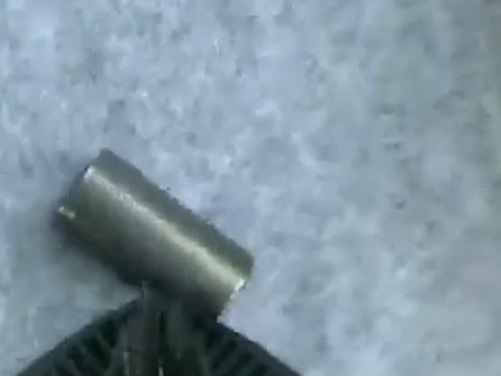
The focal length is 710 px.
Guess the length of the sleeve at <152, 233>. Approximately 3.4 cm.
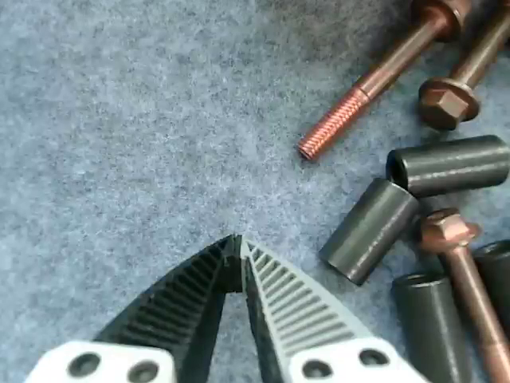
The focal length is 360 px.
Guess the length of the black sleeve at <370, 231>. Approximately 3.2 cm.
